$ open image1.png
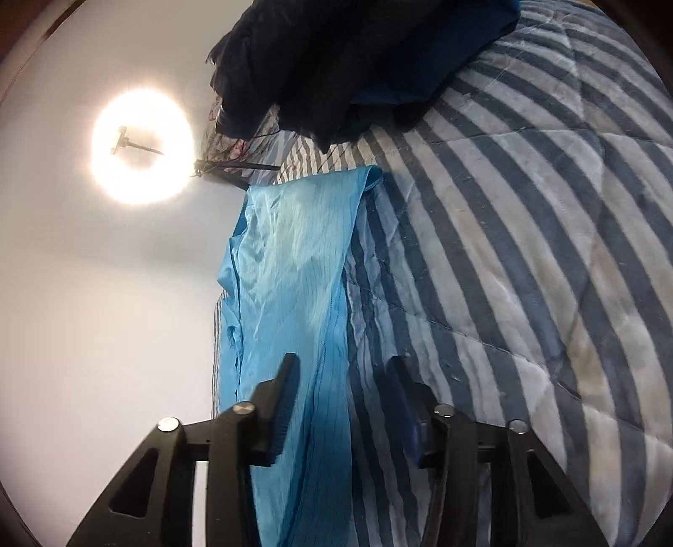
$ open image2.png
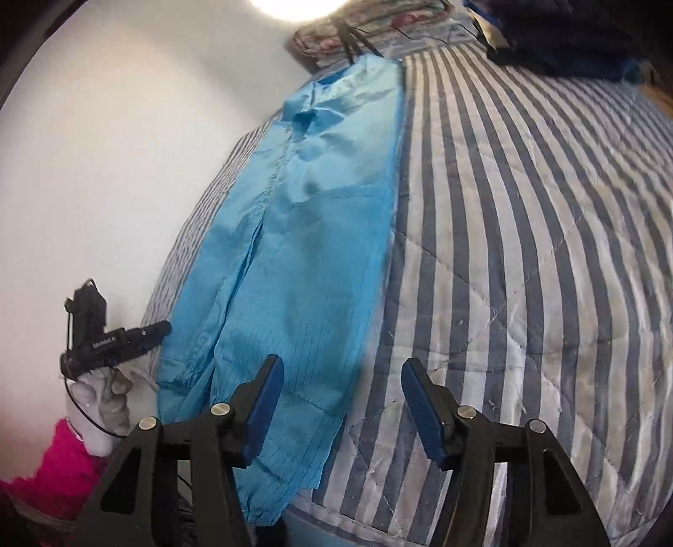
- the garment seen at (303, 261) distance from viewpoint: 0.201 m.
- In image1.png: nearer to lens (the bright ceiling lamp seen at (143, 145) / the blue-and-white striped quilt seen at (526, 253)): The blue-and-white striped quilt.
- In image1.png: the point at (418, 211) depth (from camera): 0.143 m.
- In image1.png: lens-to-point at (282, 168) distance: 0.485 m.
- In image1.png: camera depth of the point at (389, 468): 0.122 m.
